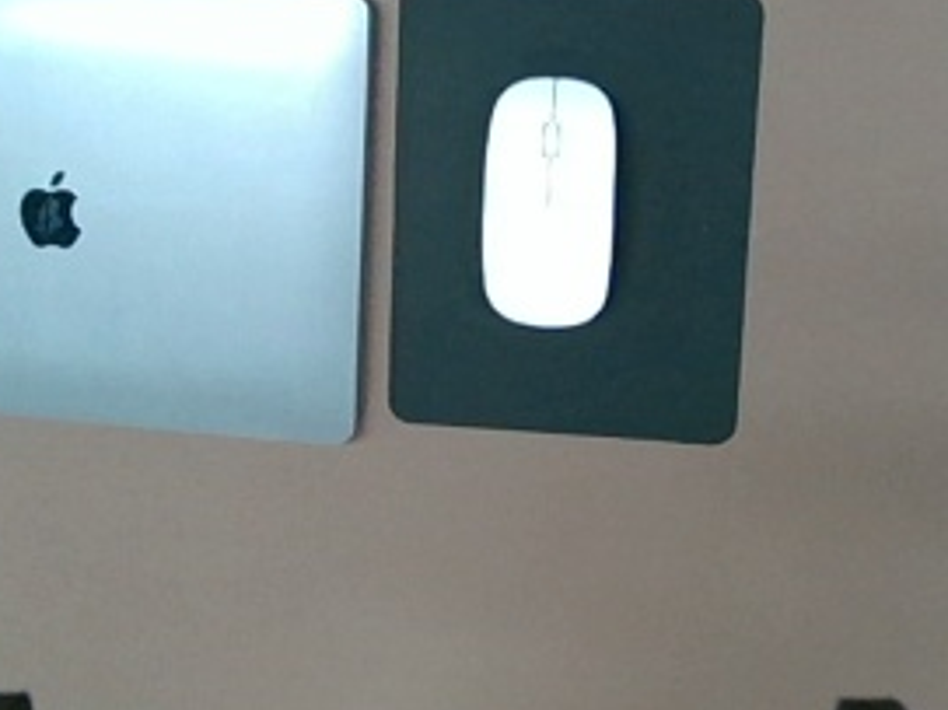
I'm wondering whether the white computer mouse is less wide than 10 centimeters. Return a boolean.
True
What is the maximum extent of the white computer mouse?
Roughly 11.3 centimeters
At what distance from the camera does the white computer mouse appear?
Roughly 61.4 centimeters
